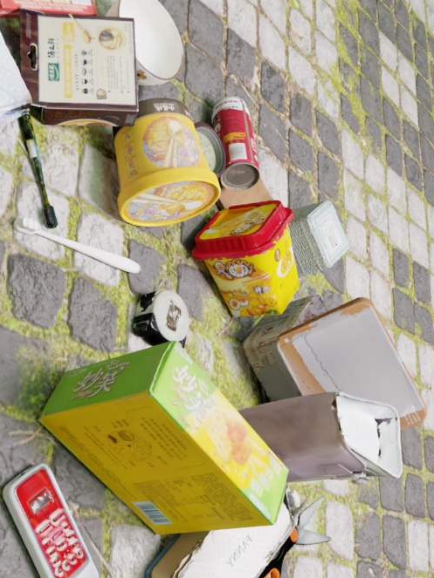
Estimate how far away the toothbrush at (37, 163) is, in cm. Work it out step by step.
Edge pixels: (22, 114), (52, 229)
True size parallel to the image plane ≈ 12.5 cm
Size in the image = √((52 - 22)² + (229 - 114)²) = 119 px
Focal length ≈ 800 px
Distance = focal length × true size / size in the image = 800 × 12.5 / 119 = 84.0 cm
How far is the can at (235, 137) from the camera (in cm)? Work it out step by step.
Edge pixels: (229, 96), (241, 190)
True size parallel to the image plane ≈ 12.8 cm
Size in the image = √((241 - 229)² + (190 - 96)²) = 95 px
Distance = focal length × true size / size in the image = 800 × 12.8 / 95 = 107.8 cm
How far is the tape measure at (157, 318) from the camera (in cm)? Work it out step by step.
Edge pixels: (131, 319), (190, 319)
True size parallel to the image plane ≈ 6.8 cm
Size in the image = 190 - 131 = 59 px
Distance = focal length × true size / size in the image = 800 × 6.8 / 59 = 92.2 cm
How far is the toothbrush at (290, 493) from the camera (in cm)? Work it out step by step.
Edge pixels: (261, 383), (293, 513)
True size parallel to the image plane ≈ 17.9 cm
Size in the image = √((293 - 261)² + (513 - 383)²) = 134 px
Distance = focal length × true size / size in the image = 800 × 17.9 / 134 = 106.9 cm
